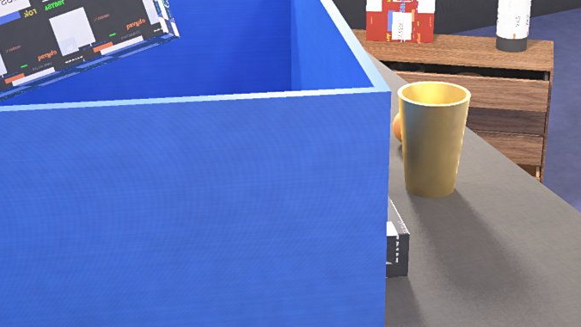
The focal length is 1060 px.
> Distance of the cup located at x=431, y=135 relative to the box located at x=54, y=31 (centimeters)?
37.3 cm.
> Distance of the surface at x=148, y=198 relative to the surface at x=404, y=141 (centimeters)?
41.4 cm.
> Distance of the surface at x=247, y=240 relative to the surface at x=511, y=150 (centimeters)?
236.7 cm.
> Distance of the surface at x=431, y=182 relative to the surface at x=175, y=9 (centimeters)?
28.8 cm.
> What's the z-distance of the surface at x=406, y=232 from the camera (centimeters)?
85.4 cm.
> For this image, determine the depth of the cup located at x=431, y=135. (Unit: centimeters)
97.4 cm.
